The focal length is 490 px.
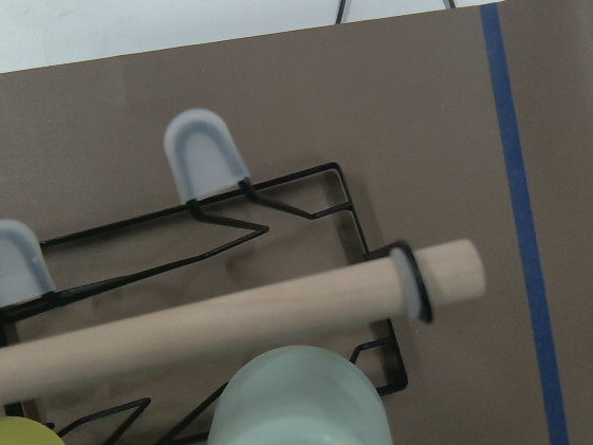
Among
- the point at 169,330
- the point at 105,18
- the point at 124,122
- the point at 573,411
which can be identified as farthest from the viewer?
the point at 105,18

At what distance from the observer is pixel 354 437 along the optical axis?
5.31 inches

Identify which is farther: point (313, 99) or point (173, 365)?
point (313, 99)

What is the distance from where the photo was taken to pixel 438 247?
0.114m

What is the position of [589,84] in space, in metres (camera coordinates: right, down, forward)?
(0.171, -0.081, 0.290)

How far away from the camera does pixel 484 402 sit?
0.915 feet

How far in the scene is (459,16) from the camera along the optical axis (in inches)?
11.84

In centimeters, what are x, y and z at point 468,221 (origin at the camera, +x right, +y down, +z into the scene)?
(10.0, -0.1, 28.9)

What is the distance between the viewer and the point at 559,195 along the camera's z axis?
0.286 metres

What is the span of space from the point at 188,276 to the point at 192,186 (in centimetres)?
16.8

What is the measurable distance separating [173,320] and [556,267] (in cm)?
24.4

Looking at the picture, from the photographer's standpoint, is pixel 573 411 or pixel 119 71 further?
pixel 119 71

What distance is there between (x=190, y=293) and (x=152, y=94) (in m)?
0.129

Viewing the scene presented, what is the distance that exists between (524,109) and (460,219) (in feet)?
0.248

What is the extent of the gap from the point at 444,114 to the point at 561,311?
131 mm

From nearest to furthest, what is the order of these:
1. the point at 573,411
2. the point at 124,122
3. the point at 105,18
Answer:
1. the point at 573,411
2. the point at 124,122
3. the point at 105,18

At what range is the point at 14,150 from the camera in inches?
12.40

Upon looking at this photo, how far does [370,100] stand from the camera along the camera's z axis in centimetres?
30.0

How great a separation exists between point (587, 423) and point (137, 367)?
265 millimetres

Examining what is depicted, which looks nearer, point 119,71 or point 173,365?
point 173,365

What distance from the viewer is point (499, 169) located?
29.1 cm

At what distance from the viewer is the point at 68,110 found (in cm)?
31.5

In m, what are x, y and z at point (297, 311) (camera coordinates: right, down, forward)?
(0.000, 0.020, 0.112)
